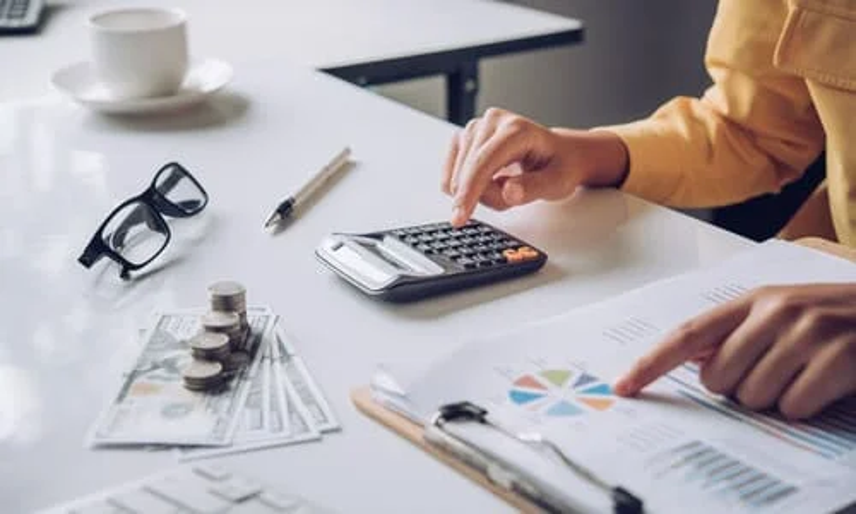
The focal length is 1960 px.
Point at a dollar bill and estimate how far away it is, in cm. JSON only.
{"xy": [166, 393], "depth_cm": 114.9}
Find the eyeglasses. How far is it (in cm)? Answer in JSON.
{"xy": [146, 221], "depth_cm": 137.7}
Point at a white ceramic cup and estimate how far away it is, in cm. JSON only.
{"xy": [139, 50], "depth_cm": 163.0}
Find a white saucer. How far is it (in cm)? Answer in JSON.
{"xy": [108, 103], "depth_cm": 160.1}
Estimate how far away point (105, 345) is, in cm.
121.1
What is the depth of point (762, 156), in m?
1.631
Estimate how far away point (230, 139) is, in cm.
157.2
